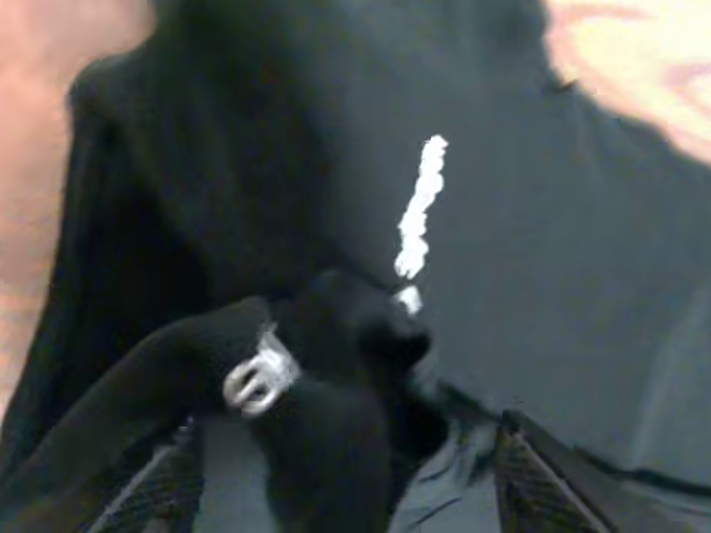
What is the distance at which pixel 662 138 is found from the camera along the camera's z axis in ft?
1.01

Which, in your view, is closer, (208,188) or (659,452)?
(208,188)

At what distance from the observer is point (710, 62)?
0.34 m

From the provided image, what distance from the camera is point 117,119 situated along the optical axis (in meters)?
0.17

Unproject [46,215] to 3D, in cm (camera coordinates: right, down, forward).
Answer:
(-10.4, -1.7, 15.7)

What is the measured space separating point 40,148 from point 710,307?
0.37 metres

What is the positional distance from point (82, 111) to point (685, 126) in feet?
1.15

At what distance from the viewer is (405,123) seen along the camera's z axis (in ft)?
0.74

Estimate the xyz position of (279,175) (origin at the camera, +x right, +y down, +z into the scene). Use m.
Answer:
(-0.030, -0.035, 0.185)

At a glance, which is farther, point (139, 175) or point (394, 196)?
point (394, 196)

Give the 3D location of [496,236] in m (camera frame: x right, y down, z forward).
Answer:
(0.069, -0.015, 0.239)

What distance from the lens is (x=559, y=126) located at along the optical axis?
26.8cm

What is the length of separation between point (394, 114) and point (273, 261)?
0.310ft

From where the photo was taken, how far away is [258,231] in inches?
6.97

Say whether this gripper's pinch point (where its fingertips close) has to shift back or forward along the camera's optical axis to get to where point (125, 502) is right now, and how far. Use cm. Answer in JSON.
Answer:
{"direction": "back", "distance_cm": 3.2}

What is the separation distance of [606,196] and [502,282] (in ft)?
0.31

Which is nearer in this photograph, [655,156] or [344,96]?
[344,96]

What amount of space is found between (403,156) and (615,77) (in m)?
0.17

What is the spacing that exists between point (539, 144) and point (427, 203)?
3.28 inches

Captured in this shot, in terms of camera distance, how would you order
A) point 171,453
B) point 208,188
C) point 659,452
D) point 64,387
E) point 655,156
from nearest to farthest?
point 171,453 → point 64,387 → point 208,188 → point 659,452 → point 655,156

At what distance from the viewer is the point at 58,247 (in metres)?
0.16

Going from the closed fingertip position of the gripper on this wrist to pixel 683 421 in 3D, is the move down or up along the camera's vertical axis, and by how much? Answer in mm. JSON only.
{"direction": "down", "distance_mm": 55}

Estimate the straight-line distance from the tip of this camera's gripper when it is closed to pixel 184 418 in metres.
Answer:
0.03

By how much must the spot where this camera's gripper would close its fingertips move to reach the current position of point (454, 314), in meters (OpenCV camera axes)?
(0.049, -0.012, 0.127)

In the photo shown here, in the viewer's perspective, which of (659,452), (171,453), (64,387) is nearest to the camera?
(171,453)

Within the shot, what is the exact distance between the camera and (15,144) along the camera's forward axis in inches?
6.13

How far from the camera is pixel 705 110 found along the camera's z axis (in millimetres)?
332
